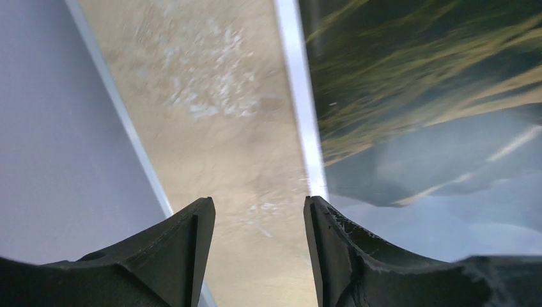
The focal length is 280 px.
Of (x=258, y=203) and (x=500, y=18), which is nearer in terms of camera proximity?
(x=500, y=18)

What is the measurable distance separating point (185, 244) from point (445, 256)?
217mm

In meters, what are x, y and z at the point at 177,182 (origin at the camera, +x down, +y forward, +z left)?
(0.022, 0.233, 0.083)

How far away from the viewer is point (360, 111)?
19.2cm

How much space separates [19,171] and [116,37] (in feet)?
0.354

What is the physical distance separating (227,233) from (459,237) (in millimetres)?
190

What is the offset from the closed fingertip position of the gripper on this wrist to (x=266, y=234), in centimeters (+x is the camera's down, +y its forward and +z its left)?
(4.3, 9.1, -0.1)

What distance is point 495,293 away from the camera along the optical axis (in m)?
0.031

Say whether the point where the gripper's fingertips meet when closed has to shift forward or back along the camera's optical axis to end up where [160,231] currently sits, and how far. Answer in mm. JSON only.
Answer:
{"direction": "back", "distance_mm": 54}

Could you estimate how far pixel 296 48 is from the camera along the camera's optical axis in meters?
0.183

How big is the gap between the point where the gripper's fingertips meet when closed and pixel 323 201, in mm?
35

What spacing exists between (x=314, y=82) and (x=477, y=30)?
0.336 ft

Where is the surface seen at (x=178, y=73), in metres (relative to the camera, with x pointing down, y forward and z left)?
(-0.061, 0.200, 0.071)

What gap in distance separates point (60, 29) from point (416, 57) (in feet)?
0.832

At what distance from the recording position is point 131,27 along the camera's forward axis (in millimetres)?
193

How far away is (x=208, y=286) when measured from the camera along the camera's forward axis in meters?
0.271

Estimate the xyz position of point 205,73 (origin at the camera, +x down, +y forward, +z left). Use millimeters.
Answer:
(-60, 197, 50)

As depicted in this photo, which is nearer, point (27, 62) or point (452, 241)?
point (27, 62)

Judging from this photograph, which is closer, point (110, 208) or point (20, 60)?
point (20, 60)

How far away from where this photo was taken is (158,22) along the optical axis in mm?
189

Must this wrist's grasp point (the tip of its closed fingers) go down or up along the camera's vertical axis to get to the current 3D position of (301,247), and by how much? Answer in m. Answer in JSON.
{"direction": "down", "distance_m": 0.055}

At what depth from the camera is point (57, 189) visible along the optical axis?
0.604 feet

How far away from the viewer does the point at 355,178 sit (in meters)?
0.209

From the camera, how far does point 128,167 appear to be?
0.779 feet

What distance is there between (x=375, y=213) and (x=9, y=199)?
241 millimetres
